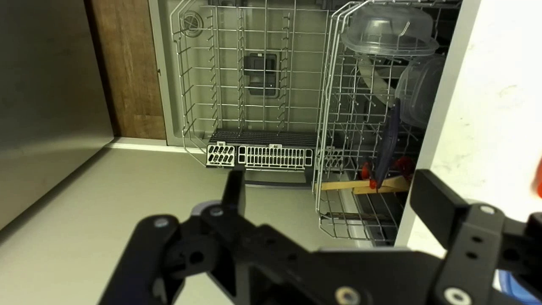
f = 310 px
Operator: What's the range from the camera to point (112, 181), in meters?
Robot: ~1.120 meters
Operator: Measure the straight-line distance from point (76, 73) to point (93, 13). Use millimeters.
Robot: ~279 millimeters
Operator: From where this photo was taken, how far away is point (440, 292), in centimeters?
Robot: ~7.2 centimeters
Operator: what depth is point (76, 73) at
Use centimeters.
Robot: ~108.9 centimeters
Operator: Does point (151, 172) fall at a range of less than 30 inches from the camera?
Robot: no
